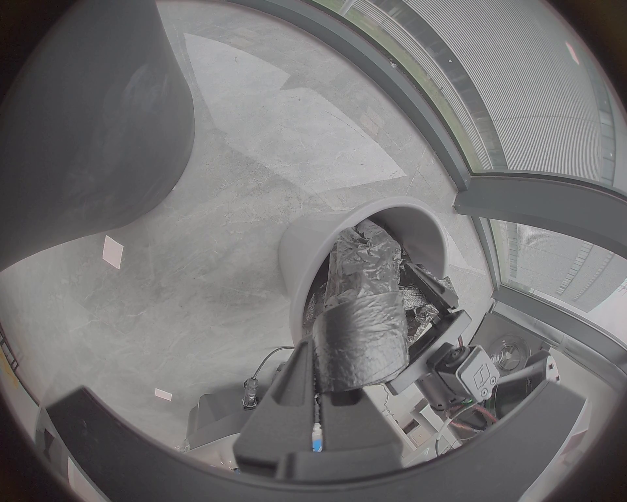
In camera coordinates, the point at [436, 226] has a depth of 6.0 in.
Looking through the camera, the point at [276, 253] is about 14.0 in away.
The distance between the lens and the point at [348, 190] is 14.6 in.
